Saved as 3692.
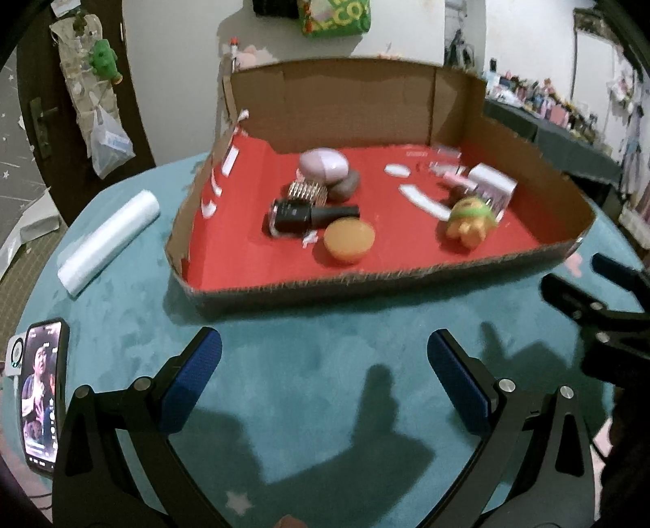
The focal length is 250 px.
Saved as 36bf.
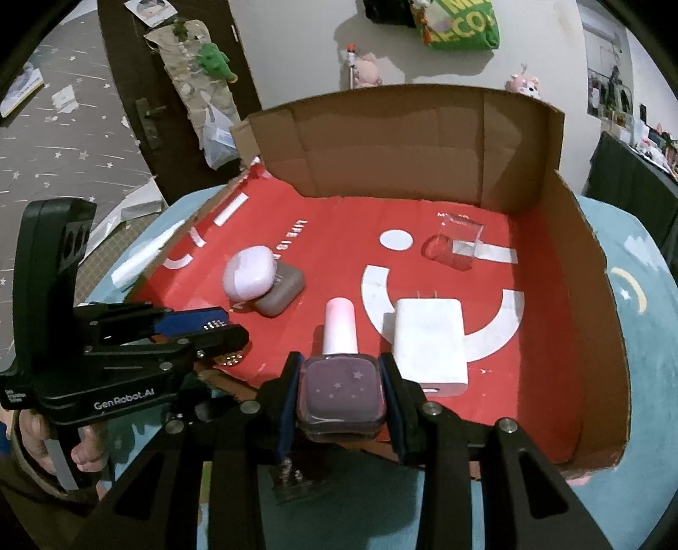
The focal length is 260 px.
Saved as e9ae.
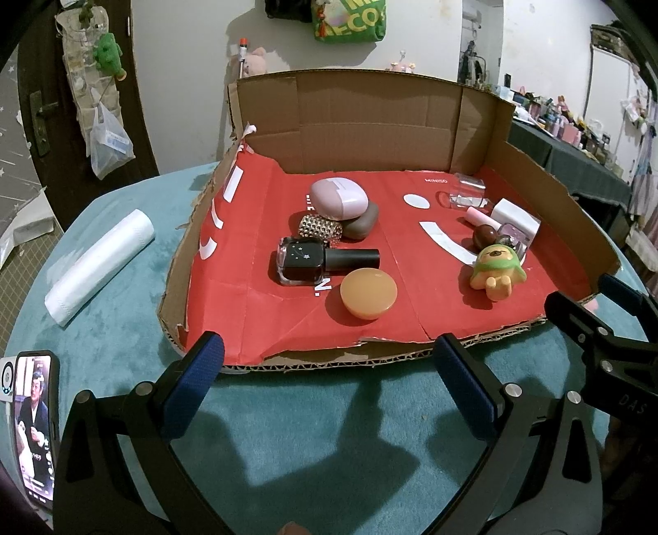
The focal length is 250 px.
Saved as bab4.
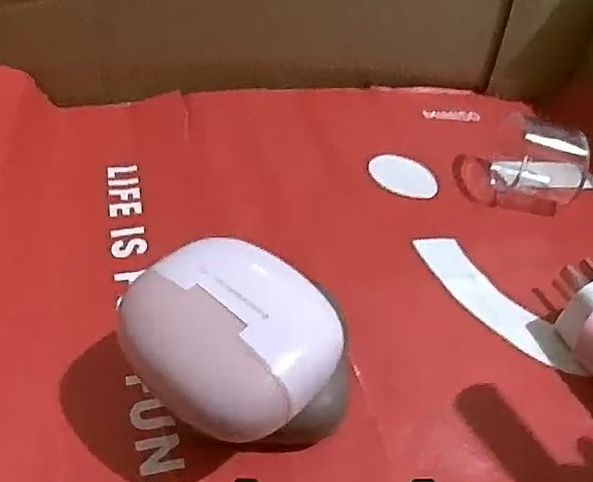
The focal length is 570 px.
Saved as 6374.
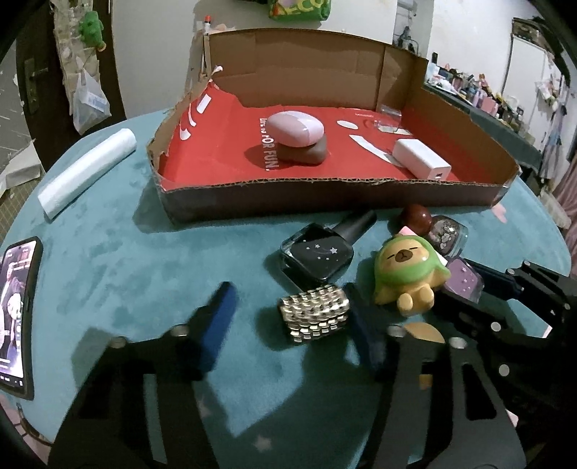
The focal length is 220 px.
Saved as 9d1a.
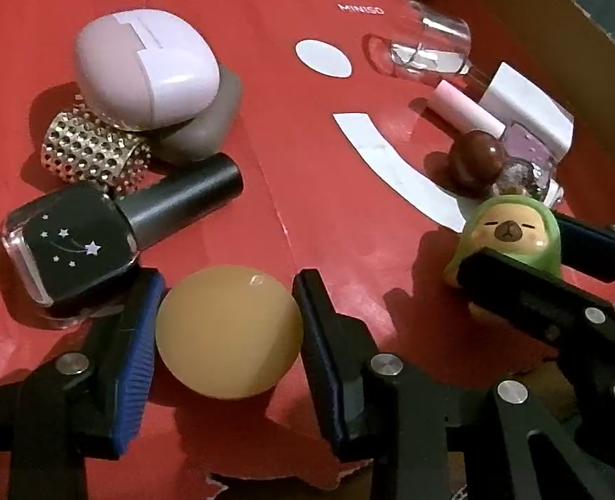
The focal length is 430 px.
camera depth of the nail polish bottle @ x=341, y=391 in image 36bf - 3.7 inches.
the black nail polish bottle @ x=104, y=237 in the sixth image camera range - 4.2 inches.
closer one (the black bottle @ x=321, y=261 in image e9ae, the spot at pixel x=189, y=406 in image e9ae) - The spot at pixel x=189, y=406 in image e9ae.
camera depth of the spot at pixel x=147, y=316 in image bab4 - 4.9 inches.
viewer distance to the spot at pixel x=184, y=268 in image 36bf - 9.5 inches.
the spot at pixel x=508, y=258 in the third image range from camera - 6.2 inches.
